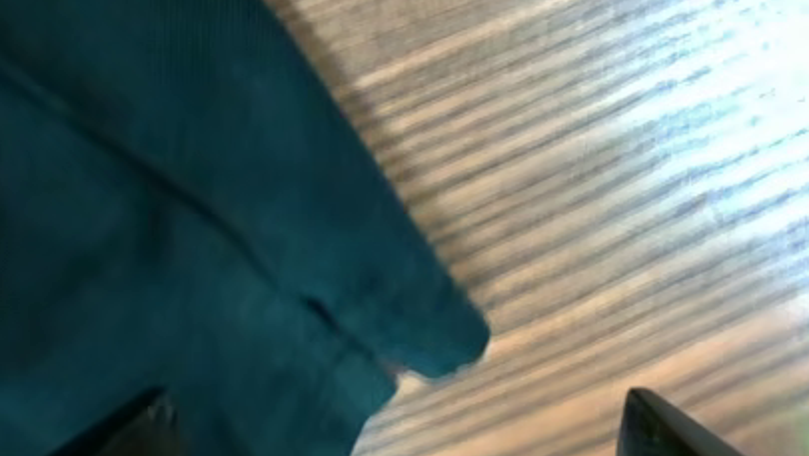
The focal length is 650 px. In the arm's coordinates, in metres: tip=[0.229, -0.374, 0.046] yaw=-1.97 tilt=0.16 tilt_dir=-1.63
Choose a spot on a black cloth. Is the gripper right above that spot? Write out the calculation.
Black cloth: pixel (86, 219)
Going straight down, the gripper lands at: (364, 244)
Gap right in the picture ≈ -0.059 m
Gap up in the picture ≈ 0.010 m
Picture right, in the arm's axes = (cos(yaw), sin(yaw)) = (cos(-1.97), sin(-1.97)) = (-0.389, -0.921)
Picture up, in the arm's axes = (-sin(yaw), cos(yaw)) = (0.921, -0.389)
Move = gap right × picture right + gap up × picture up = -0.059 × (-0.389, -0.921) + 0.010 × (0.921, -0.389) = (0.032, 0.050) m
Target = tip + move = (0.229, -0.374) + (0.032, 0.050) = (0.261, -0.324) m
Distance to move = √(0.032² + 0.050²) = 0.059 m
Lined up (within 0.02 m)? 0.059 ≥ 0.02, so no
